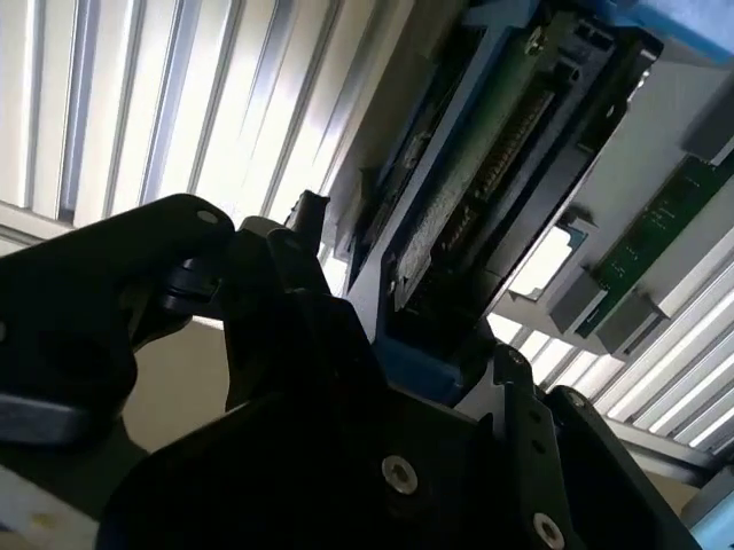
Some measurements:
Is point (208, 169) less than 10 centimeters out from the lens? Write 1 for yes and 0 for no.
0

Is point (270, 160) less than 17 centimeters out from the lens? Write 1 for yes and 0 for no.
0

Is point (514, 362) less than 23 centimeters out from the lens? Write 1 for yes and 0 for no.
1

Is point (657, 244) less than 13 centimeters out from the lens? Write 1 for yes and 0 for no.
0

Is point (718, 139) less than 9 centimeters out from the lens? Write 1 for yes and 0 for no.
0

